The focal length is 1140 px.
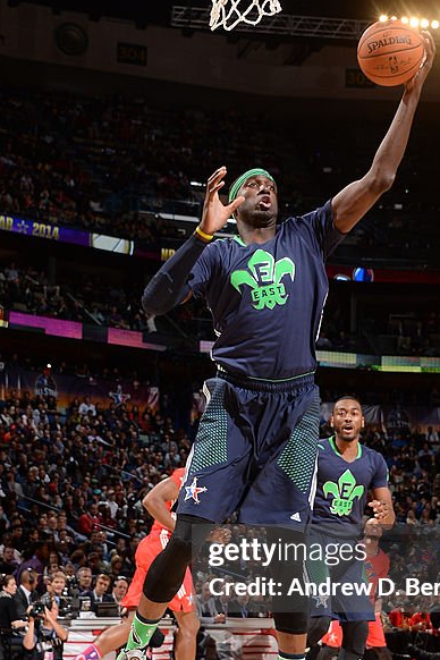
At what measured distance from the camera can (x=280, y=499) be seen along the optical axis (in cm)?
517

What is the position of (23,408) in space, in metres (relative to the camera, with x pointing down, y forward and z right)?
(1.77, 25.77, -4.40)

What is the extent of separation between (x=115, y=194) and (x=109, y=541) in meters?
11.9

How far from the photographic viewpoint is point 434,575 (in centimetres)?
2161

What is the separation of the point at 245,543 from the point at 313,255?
1446cm

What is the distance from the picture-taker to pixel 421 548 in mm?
22503

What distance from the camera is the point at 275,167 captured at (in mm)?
33357

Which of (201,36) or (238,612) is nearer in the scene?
(238,612)

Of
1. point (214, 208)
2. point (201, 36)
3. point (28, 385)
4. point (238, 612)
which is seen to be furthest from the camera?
point (201, 36)

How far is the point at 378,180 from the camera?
510cm

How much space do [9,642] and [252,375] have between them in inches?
370

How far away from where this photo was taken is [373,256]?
3232 cm

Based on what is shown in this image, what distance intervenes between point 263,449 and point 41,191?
982 inches

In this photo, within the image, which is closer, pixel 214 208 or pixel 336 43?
pixel 214 208

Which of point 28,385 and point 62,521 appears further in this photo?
point 28,385

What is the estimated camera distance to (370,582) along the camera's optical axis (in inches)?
347

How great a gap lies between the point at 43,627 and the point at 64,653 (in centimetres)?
46

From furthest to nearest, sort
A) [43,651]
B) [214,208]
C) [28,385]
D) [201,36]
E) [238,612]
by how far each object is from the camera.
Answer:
[201,36]
[28,385]
[238,612]
[43,651]
[214,208]

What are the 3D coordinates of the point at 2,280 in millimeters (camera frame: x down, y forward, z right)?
(-1163, 27467, -5147)

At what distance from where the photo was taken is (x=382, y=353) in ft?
105

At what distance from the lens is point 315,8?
1257 inches

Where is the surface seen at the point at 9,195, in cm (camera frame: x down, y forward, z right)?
(-325, 2814, -509)

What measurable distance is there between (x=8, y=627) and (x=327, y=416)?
19.4 m
